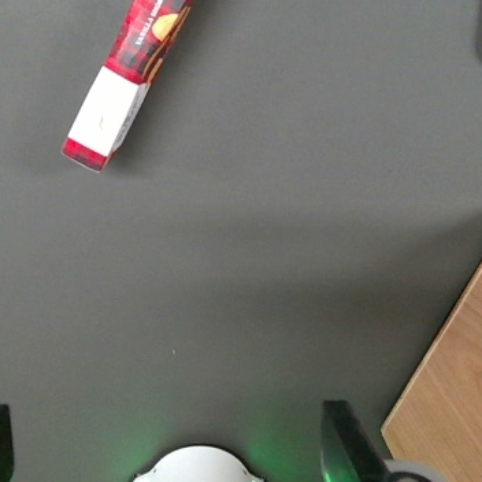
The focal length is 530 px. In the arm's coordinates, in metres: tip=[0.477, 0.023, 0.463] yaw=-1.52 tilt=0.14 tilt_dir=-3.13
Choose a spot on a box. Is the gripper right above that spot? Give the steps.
Box: pixel (160, 8)
Where the gripper would land: (190, 161)
Gap right in the picture ~ -0.021 m
Gap up in the picture ~ 0.150 m
Picture right, in the arm's axes = (cos(yaw), sin(yaw)) = (cos(-1.52), sin(-1.52)) = (0.051, -0.999)
Picture up, in the arm's axes = (-sin(yaw), cos(yaw)) = (0.999, 0.051)
Move = gap right * picture right + gap up * picture up = -0.021 * (0.051, -0.999) + 0.150 * (0.999, 0.051) = (0.149, 0.029) m
New position = tip + move = (0.477, 0.023) + (0.149, 0.029) = (0.626, 0.052) m
Length of the move = sqrt(0.149**2 + 0.029**2) = 0.152 m
Lined up (within 0.02 m)? 0.152 >= 0.02, so no
